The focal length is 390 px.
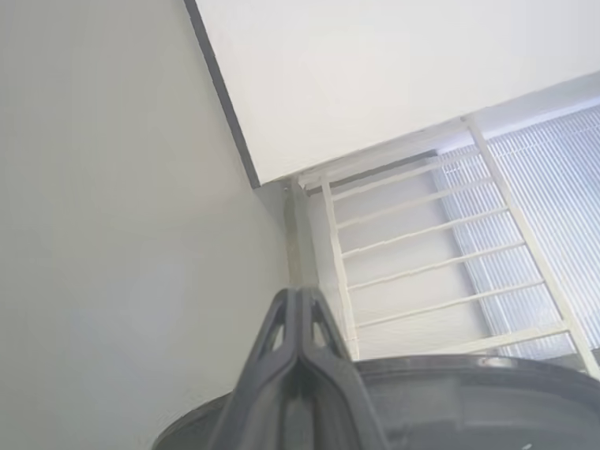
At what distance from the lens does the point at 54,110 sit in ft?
2.30

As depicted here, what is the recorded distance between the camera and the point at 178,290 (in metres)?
0.88

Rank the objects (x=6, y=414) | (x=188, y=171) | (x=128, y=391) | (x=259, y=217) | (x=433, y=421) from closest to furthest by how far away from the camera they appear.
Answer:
(x=433, y=421) < (x=6, y=414) < (x=128, y=391) < (x=188, y=171) < (x=259, y=217)

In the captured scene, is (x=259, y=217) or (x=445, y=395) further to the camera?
(x=259, y=217)

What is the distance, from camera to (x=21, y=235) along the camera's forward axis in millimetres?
559

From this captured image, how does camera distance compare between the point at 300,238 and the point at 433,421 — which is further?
the point at 300,238

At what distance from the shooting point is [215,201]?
1.22 meters

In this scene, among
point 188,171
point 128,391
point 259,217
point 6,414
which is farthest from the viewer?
point 259,217

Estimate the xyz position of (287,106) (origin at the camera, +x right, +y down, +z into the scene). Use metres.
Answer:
(-0.047, -0.454, 1.492)

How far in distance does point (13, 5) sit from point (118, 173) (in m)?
0.34

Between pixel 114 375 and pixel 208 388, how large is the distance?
0.902 ft

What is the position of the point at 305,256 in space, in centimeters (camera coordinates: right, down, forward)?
(2.5, 14.0, 166.4)

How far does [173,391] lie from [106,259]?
288 mm

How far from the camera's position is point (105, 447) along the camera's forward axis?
57.5 cm

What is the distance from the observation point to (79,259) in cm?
64.9

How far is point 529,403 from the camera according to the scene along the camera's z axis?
0.760ft

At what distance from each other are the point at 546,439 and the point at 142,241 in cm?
76.7

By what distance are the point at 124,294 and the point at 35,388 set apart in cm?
23.1

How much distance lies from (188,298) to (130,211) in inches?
9.42

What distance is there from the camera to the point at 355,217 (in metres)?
1.74

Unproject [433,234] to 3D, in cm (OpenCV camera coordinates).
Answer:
(55.5, 3.9, 159.3)

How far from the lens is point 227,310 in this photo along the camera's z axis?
106.5cm

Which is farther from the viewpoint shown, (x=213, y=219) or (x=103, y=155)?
(x=213, y=219)
